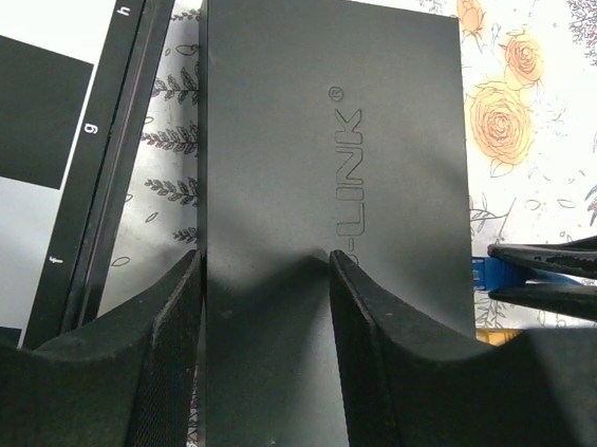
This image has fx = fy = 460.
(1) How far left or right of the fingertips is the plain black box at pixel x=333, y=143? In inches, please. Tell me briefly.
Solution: About 0.8 in to the right.
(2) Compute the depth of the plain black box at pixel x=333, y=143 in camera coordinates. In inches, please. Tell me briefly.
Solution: 6.0 in.
